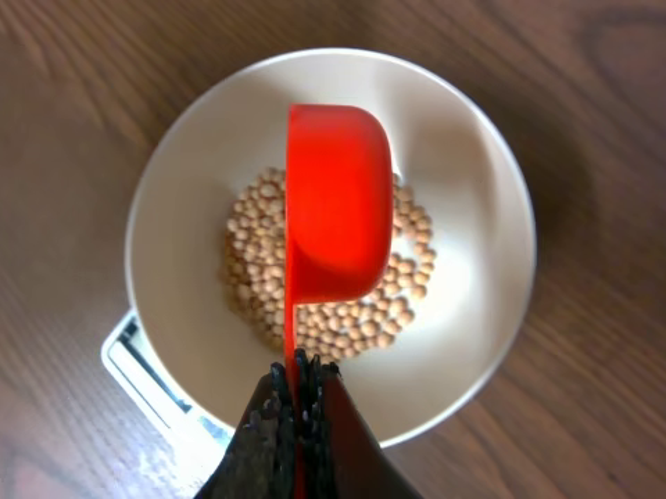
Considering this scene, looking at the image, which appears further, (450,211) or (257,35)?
(257,35)

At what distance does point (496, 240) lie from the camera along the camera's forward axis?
0.192 meters

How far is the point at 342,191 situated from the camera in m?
0.100

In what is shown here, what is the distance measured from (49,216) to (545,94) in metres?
0.349

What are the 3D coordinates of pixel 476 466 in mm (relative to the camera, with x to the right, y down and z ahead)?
(79, 121, 259)

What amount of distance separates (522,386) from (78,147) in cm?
34.1

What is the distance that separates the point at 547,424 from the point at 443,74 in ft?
0.707

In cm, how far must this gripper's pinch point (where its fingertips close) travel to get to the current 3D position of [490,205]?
13.5

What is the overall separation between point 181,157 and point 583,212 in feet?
0.736

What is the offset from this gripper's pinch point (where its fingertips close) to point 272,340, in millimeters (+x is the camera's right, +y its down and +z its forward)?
(-23, 15, 146)

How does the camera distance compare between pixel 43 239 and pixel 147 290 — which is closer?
pixel 147 290

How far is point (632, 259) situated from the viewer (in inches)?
10.42

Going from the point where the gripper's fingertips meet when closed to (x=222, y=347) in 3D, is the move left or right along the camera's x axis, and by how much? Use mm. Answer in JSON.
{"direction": "left", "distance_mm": 45}

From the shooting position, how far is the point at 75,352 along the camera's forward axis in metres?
0.300

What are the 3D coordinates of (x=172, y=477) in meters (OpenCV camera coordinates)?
(-0.103, 0.147, 0.280)

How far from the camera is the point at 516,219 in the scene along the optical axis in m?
0.177

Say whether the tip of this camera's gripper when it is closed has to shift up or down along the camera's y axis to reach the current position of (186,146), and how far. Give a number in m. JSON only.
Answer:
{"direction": "up", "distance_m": 0.083}

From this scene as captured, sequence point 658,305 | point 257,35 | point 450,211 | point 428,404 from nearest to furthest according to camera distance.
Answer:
point 428,404
point 450,211
point 658,305
point 257,35

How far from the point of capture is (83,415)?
29.3cm

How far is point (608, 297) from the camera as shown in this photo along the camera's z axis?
263 millimetres

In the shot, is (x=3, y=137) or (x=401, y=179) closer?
(x=401, y=179)

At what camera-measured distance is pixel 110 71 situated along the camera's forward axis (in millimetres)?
328

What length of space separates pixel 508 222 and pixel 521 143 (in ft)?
0.396

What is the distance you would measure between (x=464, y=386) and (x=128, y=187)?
0.851 ft

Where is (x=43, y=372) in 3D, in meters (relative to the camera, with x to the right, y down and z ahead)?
(-0.207, 0.088, 0.302)

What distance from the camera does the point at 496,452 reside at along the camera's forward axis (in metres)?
0.259

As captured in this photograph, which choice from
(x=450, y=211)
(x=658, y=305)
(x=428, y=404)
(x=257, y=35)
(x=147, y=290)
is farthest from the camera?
(x=257, y=35)
